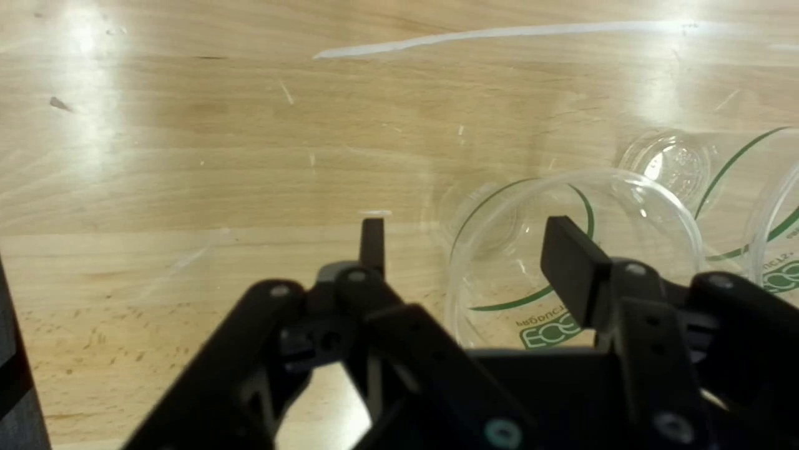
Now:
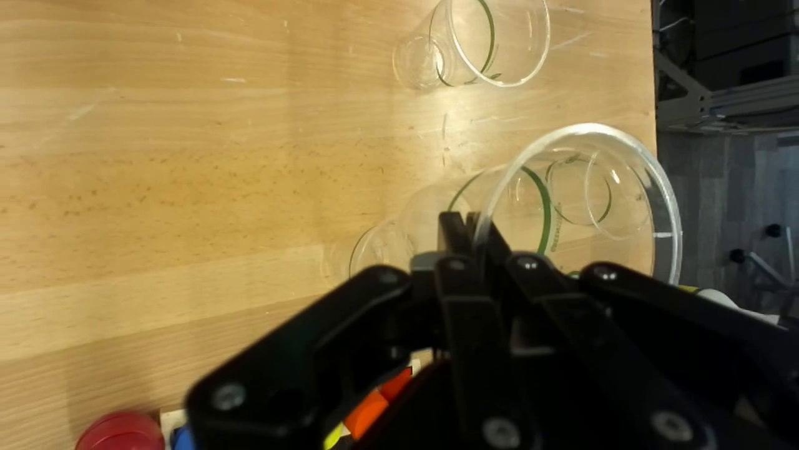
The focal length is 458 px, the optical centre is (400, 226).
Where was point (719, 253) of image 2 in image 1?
out of view
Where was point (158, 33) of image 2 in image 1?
[285, 154]
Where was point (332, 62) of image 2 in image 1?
[522, 185]
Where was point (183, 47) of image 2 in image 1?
[315, 172]
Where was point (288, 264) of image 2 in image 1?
hidden
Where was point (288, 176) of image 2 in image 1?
hidden
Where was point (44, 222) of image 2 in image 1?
[151, 376]
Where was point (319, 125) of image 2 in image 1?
[485, 274]
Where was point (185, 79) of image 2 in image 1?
[314, 214]
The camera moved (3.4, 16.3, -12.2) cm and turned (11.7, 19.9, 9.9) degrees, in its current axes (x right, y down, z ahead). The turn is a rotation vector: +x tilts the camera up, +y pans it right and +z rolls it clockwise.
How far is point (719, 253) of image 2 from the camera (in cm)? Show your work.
Same point in image 1: out of view, so can't triangulate
Depth ≈ 210.6 cm
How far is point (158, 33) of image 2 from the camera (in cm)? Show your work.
Same point in image 1: (285, 154)
Lens distortion: small
Corrected for the turn = (285, 154) rotated by (-11.7, -19.9, -9.9) degrees = (89, 284)
Parallax in y = 284 - 33 = 251 px
Pixels from centre = 284 - 226 = 58 px
Depth = (focal length · move down - pixels from centre · move ahead) / parallax = (458 · 16.3 - 58 · (-12.2)) / 251 = (7465.4 - (-707.6)) / 251 = 8173 / 251 = 32.6 cm
